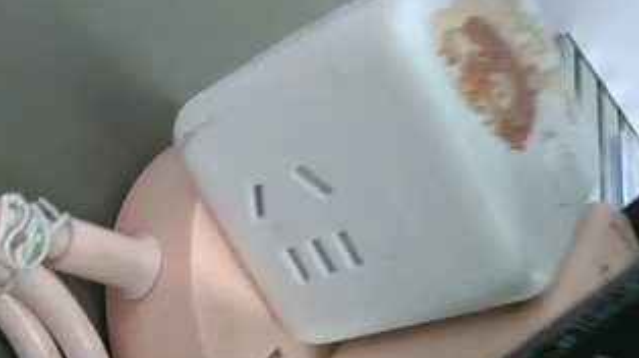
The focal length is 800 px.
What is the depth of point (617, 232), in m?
0.166
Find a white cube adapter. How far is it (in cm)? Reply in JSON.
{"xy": [393, 163], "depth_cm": 12.8}
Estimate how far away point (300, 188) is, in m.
0.136
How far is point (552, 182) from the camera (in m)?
0.145
